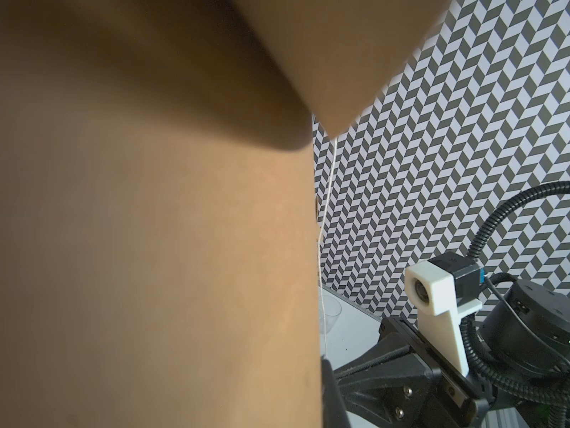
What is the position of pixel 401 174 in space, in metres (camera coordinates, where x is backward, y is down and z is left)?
(-0.617, -0.095, -0.308)

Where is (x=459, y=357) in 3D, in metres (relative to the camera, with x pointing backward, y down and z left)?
(-0.175, 0.105, -0.137)

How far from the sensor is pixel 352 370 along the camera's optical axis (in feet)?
0.59

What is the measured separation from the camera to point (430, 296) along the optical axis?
167mm

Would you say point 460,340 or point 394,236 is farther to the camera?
point 394,236

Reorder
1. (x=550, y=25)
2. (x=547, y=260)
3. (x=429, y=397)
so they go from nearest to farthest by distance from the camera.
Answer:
1. (x=429, y=397)
2. (x=550, y=25)
3. (x=547, y=260)

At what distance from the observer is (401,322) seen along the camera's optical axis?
0.22 m

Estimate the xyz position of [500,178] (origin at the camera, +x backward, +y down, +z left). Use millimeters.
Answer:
(-502, -73, -474)

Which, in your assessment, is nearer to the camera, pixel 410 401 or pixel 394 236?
pixel 410 401

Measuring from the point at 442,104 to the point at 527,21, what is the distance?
16.7cm

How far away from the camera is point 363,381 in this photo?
0.17 metres

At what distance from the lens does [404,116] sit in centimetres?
57.8

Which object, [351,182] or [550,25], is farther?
[351,182]

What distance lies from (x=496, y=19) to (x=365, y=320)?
2.285ft

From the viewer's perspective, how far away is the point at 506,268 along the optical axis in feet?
1.73

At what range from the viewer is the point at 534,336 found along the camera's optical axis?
17.1 cm

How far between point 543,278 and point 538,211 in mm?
145

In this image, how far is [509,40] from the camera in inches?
17.56

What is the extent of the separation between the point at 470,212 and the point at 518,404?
450 millimetres

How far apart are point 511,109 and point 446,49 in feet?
0.57

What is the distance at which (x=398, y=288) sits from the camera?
69.6 cm

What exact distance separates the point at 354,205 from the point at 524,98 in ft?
1.36

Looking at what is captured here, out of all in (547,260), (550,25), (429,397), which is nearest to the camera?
(429,397)
